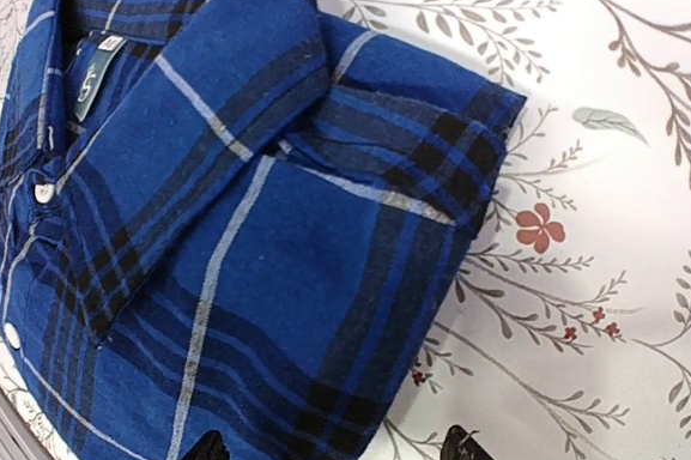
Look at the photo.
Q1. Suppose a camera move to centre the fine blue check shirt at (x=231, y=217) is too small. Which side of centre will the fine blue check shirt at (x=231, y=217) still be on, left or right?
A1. left

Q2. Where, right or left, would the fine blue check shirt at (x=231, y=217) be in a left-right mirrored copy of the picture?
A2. right

